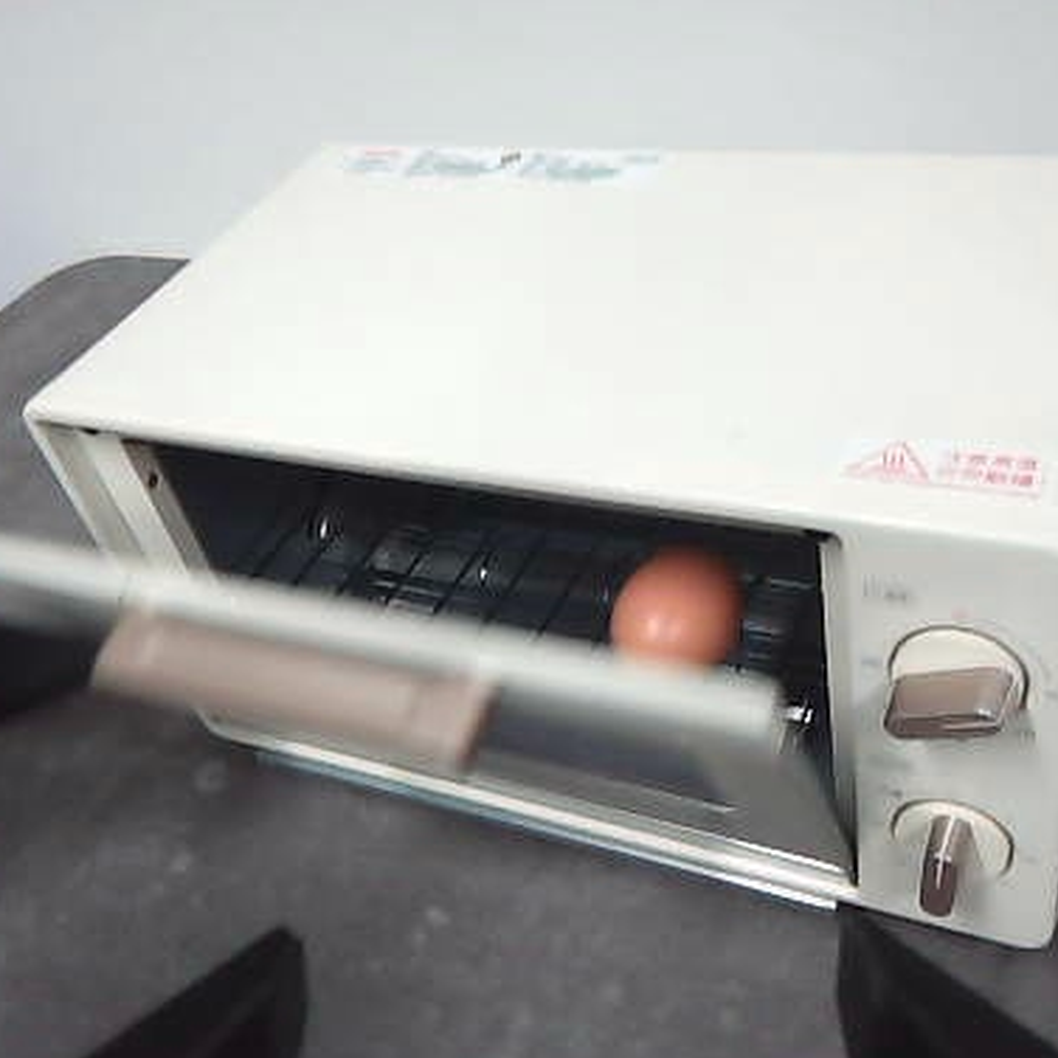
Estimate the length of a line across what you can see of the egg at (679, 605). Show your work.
Actual size ≈ 4.5 cm
Opposite edges: (617, 596), (739, 615)
Size in the image = √((739 - 617)² + (615 - 596)²) = 123 px
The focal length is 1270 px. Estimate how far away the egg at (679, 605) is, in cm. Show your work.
Depth = focal length × actual size / size in the image = 1270 × 4.5 / 123 = 46.5 cm
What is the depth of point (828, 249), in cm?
42.3
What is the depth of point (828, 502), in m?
0.331
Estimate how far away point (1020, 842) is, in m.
0.387
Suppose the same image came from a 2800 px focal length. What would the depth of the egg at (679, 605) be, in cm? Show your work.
Depth = focal length × actual size / size in the image = 2800 × 4.5 / 123 = 102.4 cm
